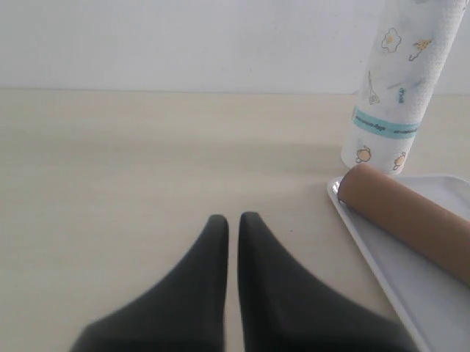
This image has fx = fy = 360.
(1) find the forward offset of the cardboard tube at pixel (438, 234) from the fingertips along the gripper's axis
Solution: ~7.2in
(2) find the forward offset of the tray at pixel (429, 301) from the fingertips along the gripper's axis
Solution: ~5.7in
(3) find the forward offset of the paper towel roll at pixel (416, 32) from the fingertips along the gripper's axis
Solution: ~11.9in
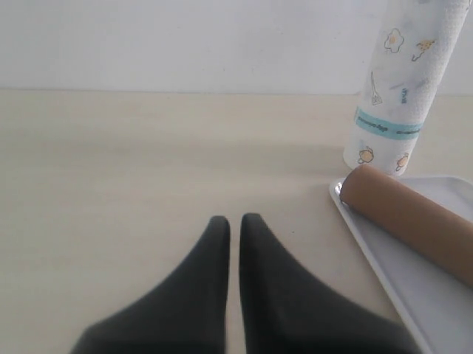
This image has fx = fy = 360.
(4) find the forward offset of the cardboard tube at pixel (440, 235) from the fingertips along the gripper's axis
Solution: ~7.2in
(5) find the forward offset of the tray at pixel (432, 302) from the fingertips along the gripper's axis
Solution: ~5.7in
(6) find the forward offset of the paper towel roll at pixel (421, 29) from the fingertips along the gripper's axis
Solution: ~11.9in
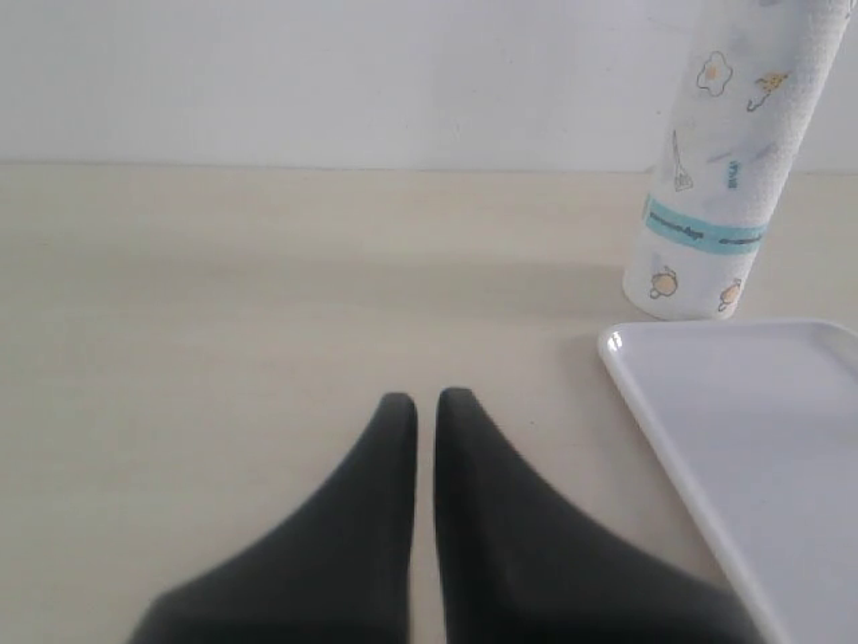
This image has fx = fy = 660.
(7) find the forward offset of the paper towel roll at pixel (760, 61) from the fingertips along the gripper's axis
Solution: ~11.9in
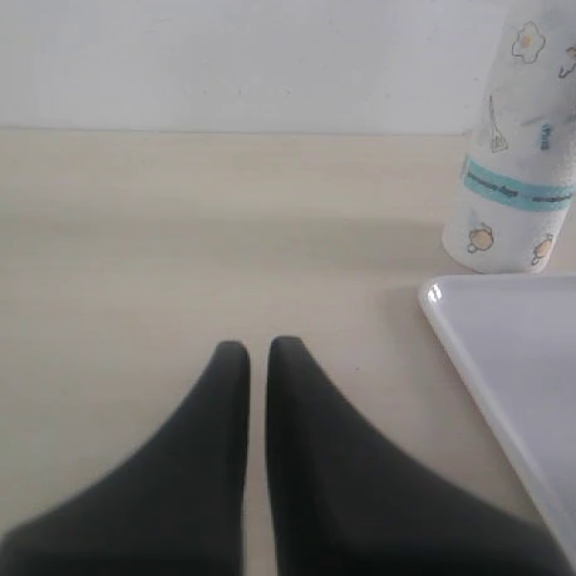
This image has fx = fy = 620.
(8) find the forward offset of the paper towel roll at pixel (571, 23) from the fingertips along the gripper's axis
Solution: ~11.9in
